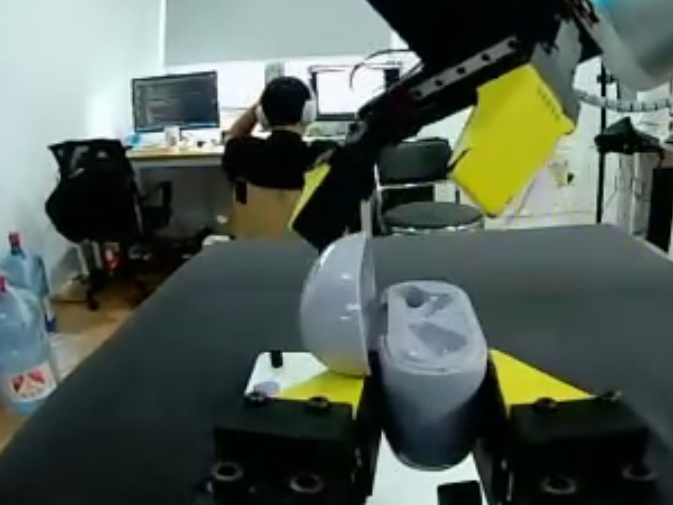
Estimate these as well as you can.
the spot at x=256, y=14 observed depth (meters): 2.64
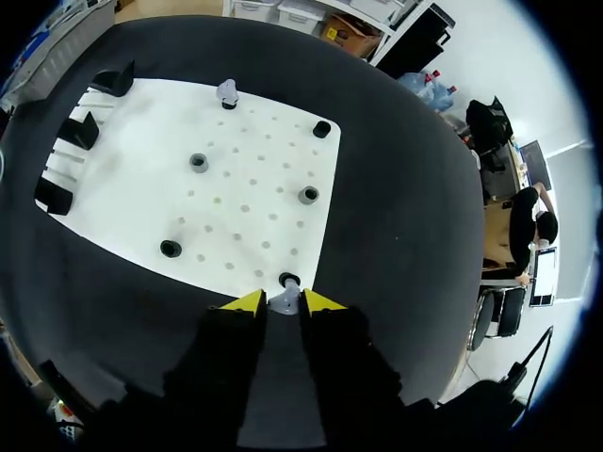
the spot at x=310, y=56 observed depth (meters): 0.18
